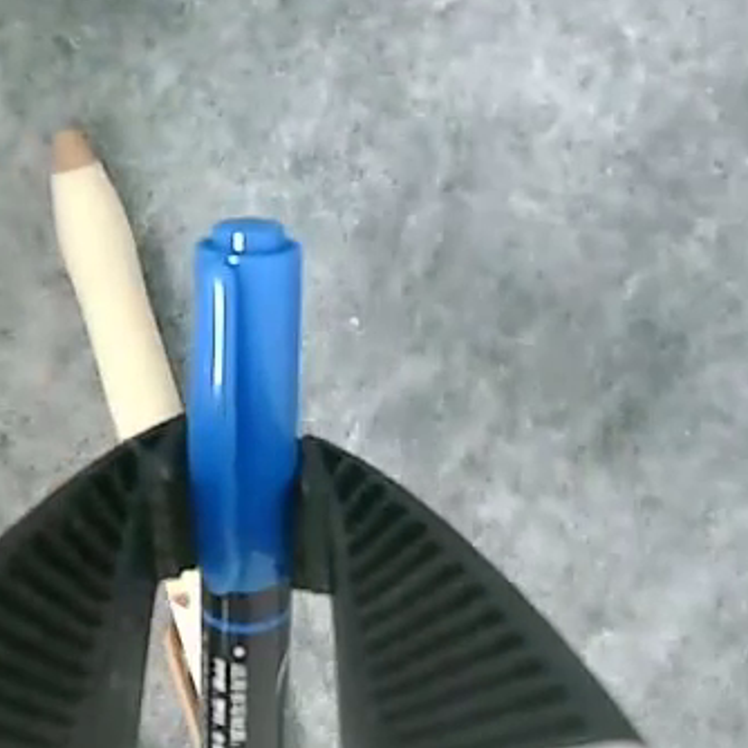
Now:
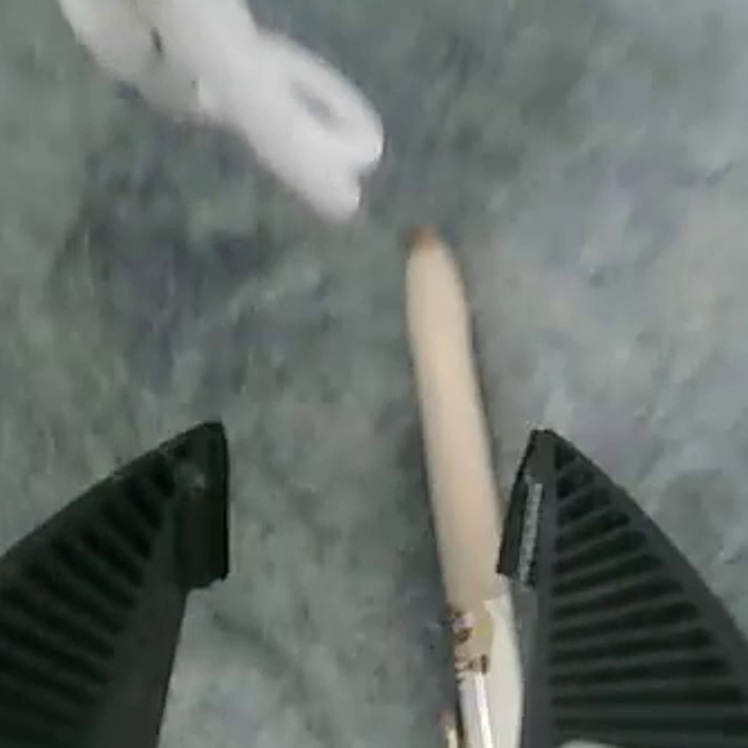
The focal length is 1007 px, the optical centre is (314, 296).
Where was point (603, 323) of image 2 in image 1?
[311, 220]
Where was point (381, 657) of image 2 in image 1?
hidden
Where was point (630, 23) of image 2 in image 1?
out of view
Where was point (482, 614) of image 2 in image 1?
hidden
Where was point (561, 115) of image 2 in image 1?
out of view
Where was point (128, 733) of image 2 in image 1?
on the gripper
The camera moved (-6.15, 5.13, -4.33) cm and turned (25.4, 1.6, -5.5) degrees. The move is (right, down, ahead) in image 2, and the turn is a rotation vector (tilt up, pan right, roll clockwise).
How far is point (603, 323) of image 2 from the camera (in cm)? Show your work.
Match in image 1: (311, 220)
Lens distortion: small
Without the rotation = (311, 220) rotated by (-25.4, -1.6, 5.5) degrees = (266, 682)
Disparity in y = 682 - 323 = 359 px
Pixels from centre = 682 - 296 = 386 px
Depth = (focal length * move down - pixels from centre * move ahead) / disparity = (1007 * 5.13 - 386 * (-4.33)) / 359 = (5165.91 - (-1671.38)) / 359 = 6837.29 / 359 = 19.0 cm
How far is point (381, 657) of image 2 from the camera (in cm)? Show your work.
Match in image 1: hidden, so can't triangulate
Estimated depth: about 17.7 cm
